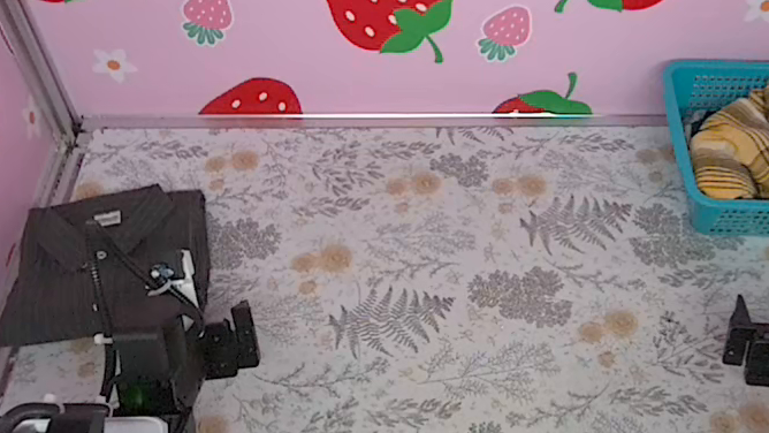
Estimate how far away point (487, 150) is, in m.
1.202
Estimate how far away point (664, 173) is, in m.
1.177
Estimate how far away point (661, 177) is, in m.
1.176
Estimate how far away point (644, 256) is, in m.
1.085
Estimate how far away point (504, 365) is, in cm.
98.5
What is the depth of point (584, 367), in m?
0.986
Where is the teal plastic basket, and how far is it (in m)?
(722, 218), 1.055 m
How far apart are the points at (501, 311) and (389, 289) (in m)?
0.142
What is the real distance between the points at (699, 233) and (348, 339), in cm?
48.1
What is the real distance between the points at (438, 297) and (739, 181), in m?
0.400
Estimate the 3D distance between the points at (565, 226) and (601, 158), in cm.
14.1
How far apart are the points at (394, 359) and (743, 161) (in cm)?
49.9
